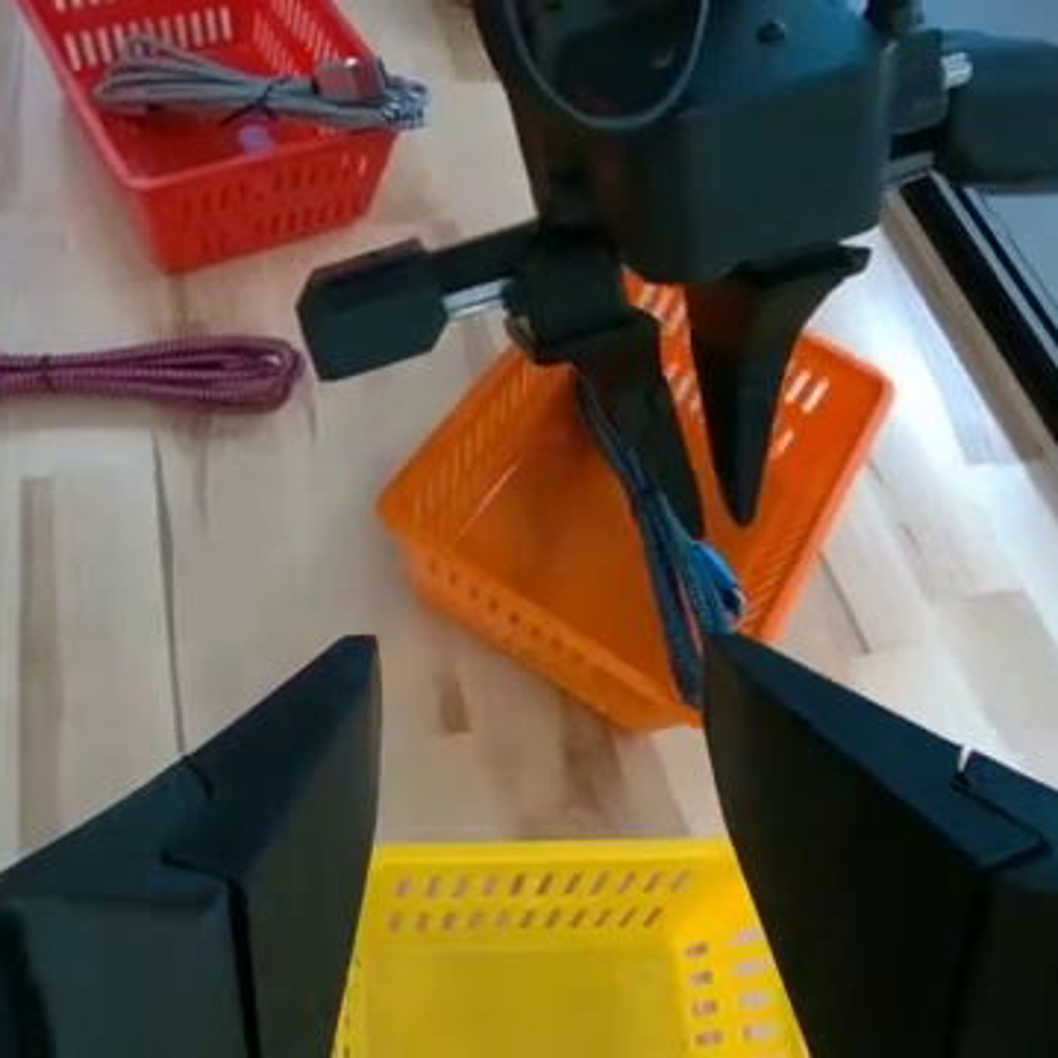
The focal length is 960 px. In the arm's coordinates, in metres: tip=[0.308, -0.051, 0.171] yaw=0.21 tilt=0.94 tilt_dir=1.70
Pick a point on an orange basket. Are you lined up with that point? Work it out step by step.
Orange basket: pixel (539, 545)
Spot straight below the gripper: (448, 942)
Error right in the picture ~ 0.031 m
Error up in the picture ~ 0.132 m
Picture right, in the arm's axes = (cos(yaw), sin(yaw)) = (cos(0.21), sin(0.21)) = (0.978, 0.208)
Picture up, in the arm's axes = (-sin(yaw), cos(yaw)) = (-0.208, 0.978)
Move = error right * picture right + error up * picture up = 0.031 * (0.978, 0.208) + 0.132 * (-0.208, 0.978) = (0.003, 0.136) m
Target = tip + move = (0.308, -0.051) + (0.003, 0.136) = (0.311, 0.085) m
Length of the move = sqrt(0.003**2 + 0.136**2) = 0.136 m
Lined up (within 0.02 m)? 0.136 >= 0.02, so no
